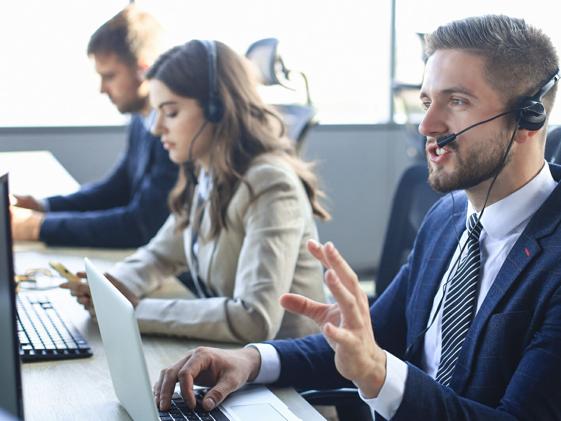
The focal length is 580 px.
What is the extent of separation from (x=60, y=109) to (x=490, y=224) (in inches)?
118

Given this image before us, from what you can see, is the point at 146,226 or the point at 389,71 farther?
the point at 389,71

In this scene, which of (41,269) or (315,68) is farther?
(315,68)

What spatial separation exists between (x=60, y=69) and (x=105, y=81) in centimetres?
128

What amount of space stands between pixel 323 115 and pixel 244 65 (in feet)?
7.69

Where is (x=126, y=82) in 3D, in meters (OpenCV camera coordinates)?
(-0.58, -0.48, 2.19)

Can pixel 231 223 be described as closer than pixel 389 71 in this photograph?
Yes

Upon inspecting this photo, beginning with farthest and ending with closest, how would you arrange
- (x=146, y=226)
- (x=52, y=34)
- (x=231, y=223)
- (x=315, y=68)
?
(x=315, y=68) > (x=52, y=34) > (x=146, y=226) > (x=231, y=223)

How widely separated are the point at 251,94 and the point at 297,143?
1.47 feet

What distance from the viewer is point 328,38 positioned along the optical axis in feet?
12.5

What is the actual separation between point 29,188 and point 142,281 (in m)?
1.18

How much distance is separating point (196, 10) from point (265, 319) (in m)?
2.70

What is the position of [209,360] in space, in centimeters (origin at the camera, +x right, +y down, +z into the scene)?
(-11, 24, 91)

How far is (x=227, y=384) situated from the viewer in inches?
34.8

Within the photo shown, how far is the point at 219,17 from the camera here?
3.50m

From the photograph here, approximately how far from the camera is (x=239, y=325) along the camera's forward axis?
1.18 metres

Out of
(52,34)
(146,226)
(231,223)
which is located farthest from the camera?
(52,34)

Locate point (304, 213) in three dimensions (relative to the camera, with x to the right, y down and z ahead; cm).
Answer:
(6, 1, 140)

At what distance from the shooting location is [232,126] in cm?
148

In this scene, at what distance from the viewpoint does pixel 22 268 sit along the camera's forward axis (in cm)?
163

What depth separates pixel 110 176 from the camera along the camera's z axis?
2.51 metres

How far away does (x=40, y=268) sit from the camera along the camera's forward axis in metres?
1.63

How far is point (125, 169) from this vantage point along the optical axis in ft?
8.30
